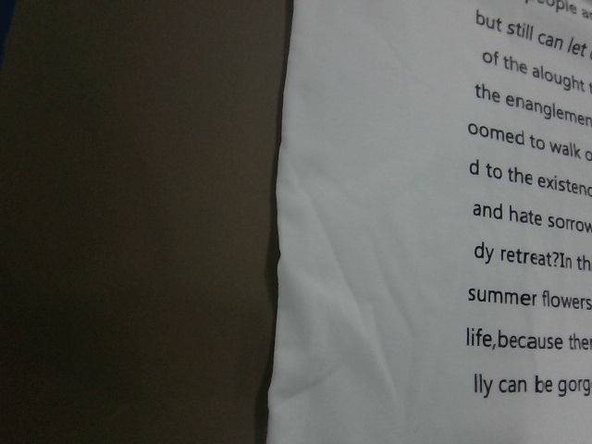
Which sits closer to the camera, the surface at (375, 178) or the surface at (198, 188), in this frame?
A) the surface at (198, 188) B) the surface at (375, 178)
A) the surface at (198, 188)
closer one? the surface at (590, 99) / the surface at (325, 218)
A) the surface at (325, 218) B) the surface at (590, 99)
A) the surface at (325, 218)
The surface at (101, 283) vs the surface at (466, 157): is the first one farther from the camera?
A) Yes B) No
B) No
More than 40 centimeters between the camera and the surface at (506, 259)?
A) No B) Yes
A) No
